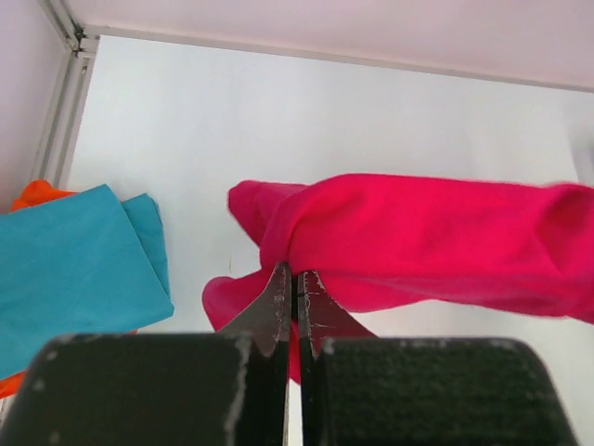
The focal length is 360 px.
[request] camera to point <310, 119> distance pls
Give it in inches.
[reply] Its depth is about 24 inches.
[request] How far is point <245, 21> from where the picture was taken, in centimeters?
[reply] Approximately 62 centimeters.
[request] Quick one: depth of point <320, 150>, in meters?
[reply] Maybe 0.61 meters.
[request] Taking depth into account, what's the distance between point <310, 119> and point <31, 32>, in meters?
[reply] Approximately 0.44 meters.
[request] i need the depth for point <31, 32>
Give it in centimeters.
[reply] Estimated at 53 centimeters.
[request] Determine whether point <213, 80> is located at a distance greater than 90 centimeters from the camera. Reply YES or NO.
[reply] NO
